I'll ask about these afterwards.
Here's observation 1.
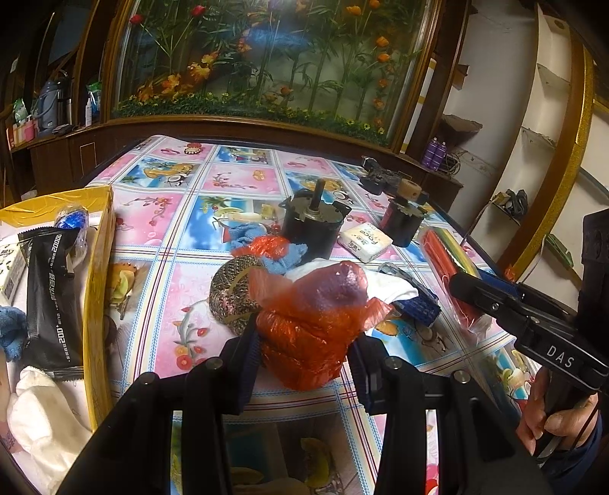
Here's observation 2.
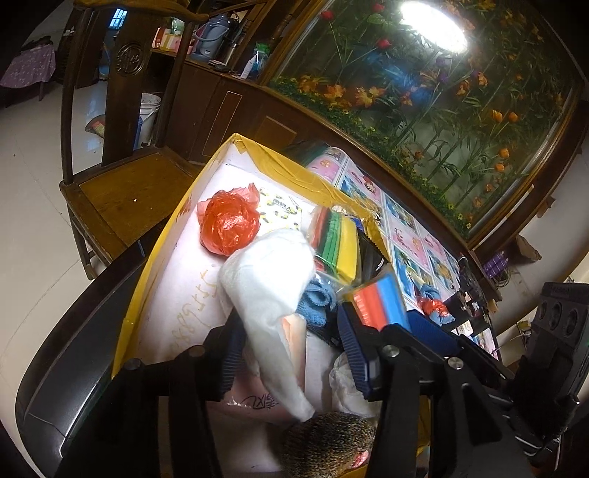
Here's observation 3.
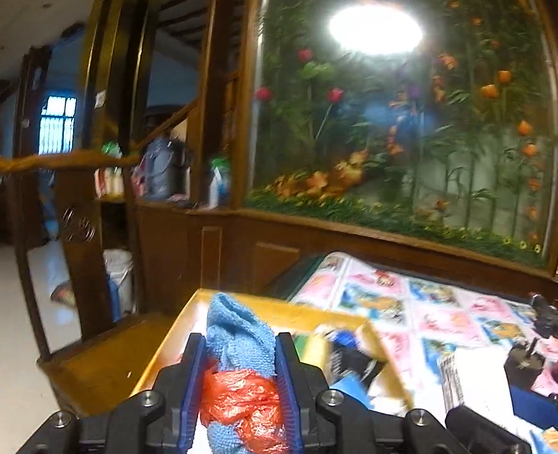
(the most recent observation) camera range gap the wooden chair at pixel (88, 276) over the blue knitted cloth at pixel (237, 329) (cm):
52.7
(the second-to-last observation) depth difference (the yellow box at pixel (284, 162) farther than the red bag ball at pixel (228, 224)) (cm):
12.1
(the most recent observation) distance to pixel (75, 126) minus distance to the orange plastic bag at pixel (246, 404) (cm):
166.3
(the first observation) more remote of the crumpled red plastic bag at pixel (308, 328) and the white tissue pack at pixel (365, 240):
white tissue pack
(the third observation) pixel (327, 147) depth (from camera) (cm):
144.8
